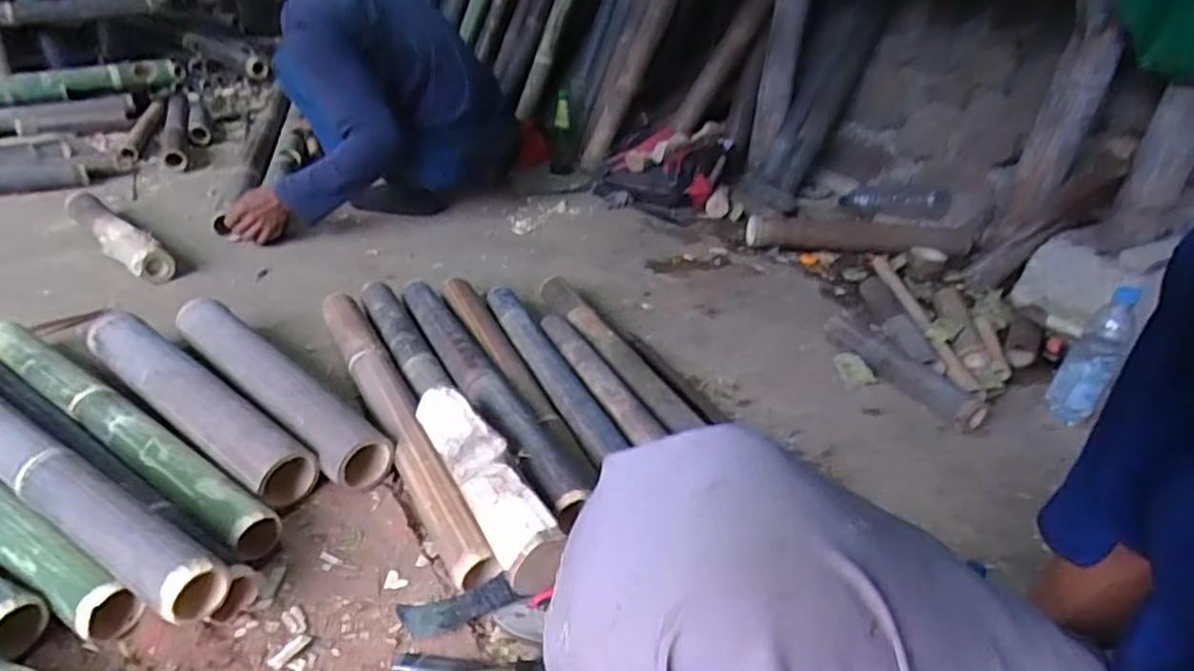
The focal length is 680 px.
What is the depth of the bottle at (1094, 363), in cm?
104.0
